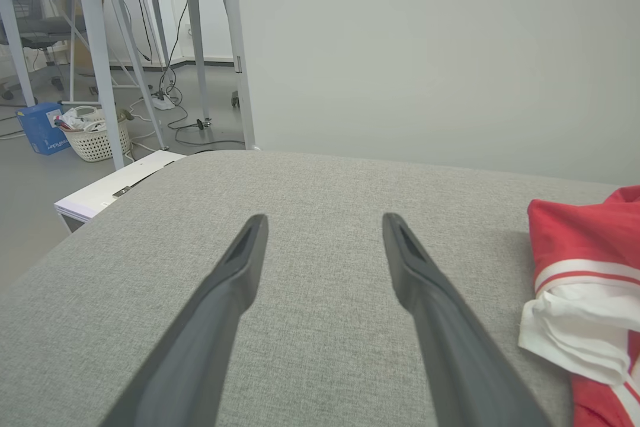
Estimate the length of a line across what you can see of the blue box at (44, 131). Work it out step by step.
Real size ≈ 21.5 cm
Endpoints: (36, 105), (51, 153)
Size in the image = √((51 − 36)² + (153 − 105)²) = 50 px
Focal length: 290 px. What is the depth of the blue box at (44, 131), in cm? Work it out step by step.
Distance = focal length × real size ÷ size in the image = 290 × 21.5 ÷ 50 = 124.7 cm
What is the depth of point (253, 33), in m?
0.59
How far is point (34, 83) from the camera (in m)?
1.95
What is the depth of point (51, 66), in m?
2.02
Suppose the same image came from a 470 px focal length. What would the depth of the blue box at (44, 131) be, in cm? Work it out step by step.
Distance = focal length × real size ÷ size in the image = 470 × 21.5 ÷ 50 = 202.1 cm
